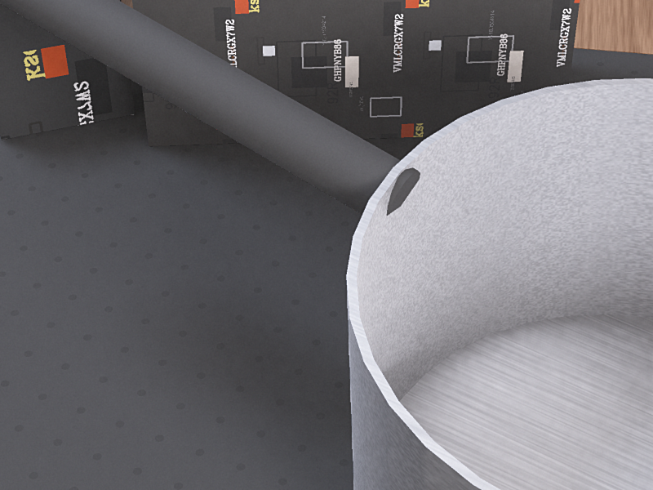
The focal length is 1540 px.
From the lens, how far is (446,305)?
56.6 cm

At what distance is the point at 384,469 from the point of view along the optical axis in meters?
0.450

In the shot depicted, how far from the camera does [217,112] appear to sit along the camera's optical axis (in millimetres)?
512

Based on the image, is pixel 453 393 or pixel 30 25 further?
pixel 30 25

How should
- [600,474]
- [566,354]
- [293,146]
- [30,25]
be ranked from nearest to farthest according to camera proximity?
[293,146] → [600,474] → [566,354] → [30,25]

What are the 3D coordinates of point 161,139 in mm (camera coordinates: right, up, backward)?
(-73, 47, -681)

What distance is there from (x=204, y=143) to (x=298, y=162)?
186mm

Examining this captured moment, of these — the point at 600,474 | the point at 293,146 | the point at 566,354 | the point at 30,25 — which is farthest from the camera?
the point at 30,25

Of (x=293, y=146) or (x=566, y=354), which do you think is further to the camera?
(x=566, y=354)

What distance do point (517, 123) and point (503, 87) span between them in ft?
0.474

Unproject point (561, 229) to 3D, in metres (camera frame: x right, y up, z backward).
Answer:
(0.087, 0.006, -0.570)

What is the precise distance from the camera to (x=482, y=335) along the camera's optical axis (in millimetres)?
592

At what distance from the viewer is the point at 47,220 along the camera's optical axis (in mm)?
650

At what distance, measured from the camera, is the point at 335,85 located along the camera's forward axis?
26.17 inches

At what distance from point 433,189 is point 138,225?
172 mm

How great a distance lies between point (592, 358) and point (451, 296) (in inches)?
2.50

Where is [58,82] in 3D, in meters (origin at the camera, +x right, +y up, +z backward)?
(-0.118, 0.071, -0.675)

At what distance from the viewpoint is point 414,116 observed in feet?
2.226

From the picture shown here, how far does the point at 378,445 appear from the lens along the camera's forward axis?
0.449 meters

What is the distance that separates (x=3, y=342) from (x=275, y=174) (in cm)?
14.3

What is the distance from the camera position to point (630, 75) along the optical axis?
719mm

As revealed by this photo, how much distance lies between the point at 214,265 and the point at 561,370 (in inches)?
5.83
